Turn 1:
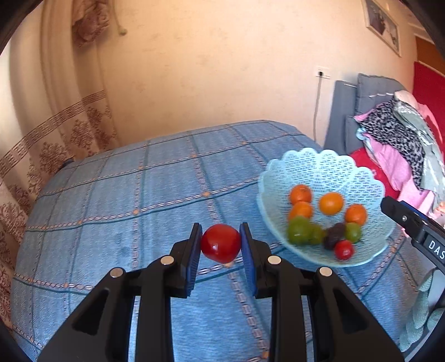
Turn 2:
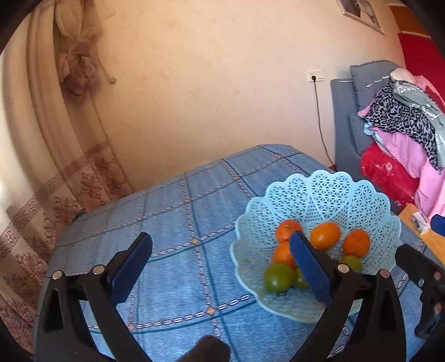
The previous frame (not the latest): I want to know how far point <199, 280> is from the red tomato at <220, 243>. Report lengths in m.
roughly 0.113 metres

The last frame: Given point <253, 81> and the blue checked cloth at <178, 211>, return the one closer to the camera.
Looks like the blue checked cloth at <178, 211>.

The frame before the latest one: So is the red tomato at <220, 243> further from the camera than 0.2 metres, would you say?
No.

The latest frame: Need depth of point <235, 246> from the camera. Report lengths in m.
Somewhere near 0.194 metres.

